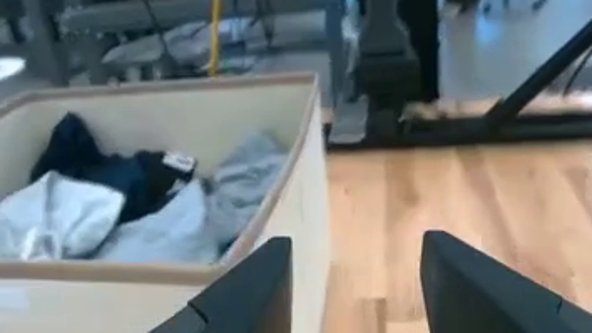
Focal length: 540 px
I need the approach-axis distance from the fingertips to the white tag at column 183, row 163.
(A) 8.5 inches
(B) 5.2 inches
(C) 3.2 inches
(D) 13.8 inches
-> D
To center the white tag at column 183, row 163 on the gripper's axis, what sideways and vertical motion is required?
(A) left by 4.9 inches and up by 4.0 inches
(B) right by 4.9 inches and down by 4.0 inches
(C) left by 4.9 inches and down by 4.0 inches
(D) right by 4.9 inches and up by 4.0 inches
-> C
